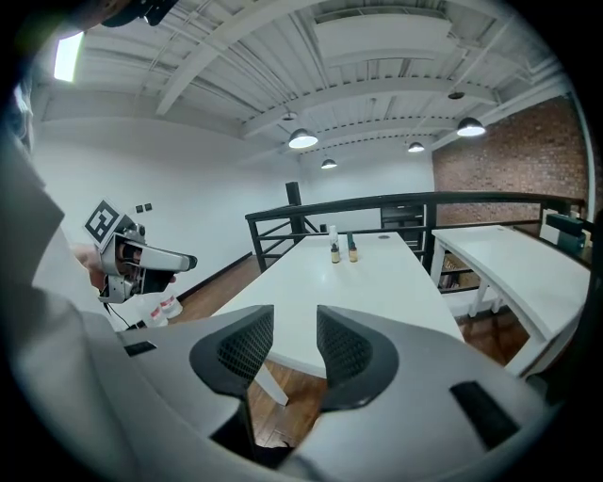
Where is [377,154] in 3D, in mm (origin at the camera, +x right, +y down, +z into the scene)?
(3080, -3149, 4703)

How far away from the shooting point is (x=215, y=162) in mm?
2255

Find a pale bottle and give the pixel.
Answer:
(333, 232)

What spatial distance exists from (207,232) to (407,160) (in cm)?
672.5

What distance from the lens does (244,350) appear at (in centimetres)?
7.2

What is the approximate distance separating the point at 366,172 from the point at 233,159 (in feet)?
15.73

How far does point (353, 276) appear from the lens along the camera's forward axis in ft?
1.49

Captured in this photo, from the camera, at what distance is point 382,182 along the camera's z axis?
490.4cm

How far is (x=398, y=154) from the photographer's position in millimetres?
4381

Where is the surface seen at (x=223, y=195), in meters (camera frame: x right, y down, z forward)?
(-1.413, -0.760, 2.465)

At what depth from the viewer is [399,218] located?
5.23 m

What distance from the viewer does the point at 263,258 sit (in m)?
1.38

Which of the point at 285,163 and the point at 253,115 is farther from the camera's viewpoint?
the point at 285,163

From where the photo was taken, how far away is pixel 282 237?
1215 millimetres

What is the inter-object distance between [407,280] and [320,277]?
11.15 inches

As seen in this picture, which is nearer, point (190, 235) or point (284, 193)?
point (190, 235)

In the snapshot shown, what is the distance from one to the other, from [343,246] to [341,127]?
445.0cm
